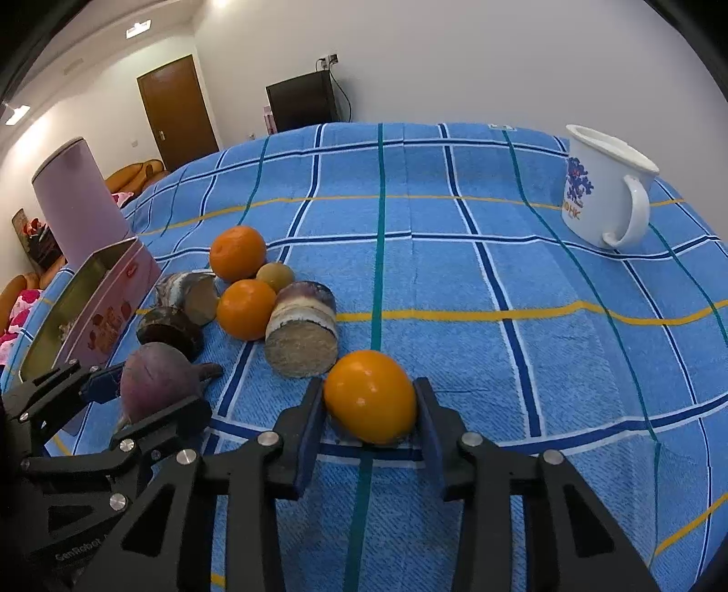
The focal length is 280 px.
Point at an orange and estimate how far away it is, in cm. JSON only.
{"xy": [367, 389], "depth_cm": 10.0}
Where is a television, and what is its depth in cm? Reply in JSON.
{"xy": [301, 101], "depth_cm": 144.8}
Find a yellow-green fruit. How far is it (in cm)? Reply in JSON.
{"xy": [276, 274], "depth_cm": 17.2}
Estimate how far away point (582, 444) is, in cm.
9.1
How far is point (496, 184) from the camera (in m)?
0.26
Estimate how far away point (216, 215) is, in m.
0.29
